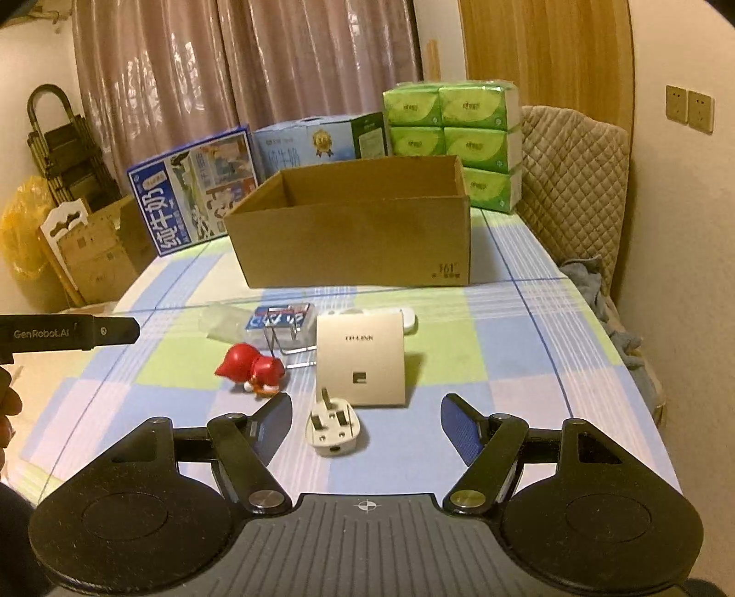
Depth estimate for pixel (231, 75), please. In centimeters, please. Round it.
Around 118 cm.

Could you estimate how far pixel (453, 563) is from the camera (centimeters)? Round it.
4 cm or so.

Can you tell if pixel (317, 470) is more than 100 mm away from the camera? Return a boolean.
True

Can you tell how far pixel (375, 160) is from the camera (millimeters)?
548 mm from the camera.

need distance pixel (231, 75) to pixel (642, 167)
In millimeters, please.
approx 1620 mm

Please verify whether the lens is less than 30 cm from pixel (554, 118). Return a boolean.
False

